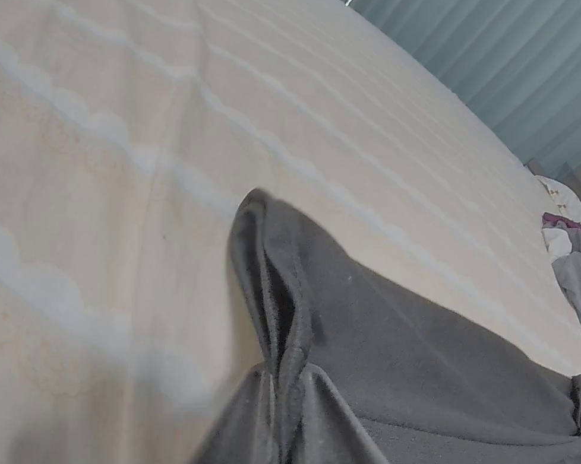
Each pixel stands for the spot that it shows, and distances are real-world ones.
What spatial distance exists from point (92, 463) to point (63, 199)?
9.6 cm

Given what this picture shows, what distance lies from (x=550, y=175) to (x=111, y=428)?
221.6 centimetres

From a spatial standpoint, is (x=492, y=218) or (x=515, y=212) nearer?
(x=492, y=218)

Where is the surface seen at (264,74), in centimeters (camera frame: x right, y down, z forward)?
(-2.3, -13.9, 25.1)

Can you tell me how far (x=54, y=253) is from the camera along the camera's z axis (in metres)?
0.095

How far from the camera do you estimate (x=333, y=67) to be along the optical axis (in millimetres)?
364

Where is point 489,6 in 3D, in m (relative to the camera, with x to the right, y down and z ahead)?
(0.917, -1.014, 1.035)

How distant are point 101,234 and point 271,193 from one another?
0.094m

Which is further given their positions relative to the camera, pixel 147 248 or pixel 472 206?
pixel 472 206

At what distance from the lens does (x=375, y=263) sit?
0.191 metres

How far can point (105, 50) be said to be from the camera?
0.159 metres

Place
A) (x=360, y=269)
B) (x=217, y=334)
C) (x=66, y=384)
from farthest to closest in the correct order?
(x=360, y=269) → (x=217, y=334) → (x=66, y=384)

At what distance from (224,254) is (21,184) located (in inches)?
3.60

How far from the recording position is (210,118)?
0.177m

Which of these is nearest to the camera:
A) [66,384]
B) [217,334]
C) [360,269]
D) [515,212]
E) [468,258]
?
[66,384]

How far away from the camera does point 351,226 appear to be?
0.648 ft

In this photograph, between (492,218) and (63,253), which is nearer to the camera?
(63,253)

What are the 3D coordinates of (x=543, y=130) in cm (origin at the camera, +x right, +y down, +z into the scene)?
(139.0, -53.5, 134.0)

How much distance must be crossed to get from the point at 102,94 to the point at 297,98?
0.166m

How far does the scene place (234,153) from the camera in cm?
17.4

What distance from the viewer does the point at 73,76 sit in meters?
0.135

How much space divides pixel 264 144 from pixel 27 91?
14.0cm

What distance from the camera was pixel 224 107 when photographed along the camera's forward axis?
0.192 meters
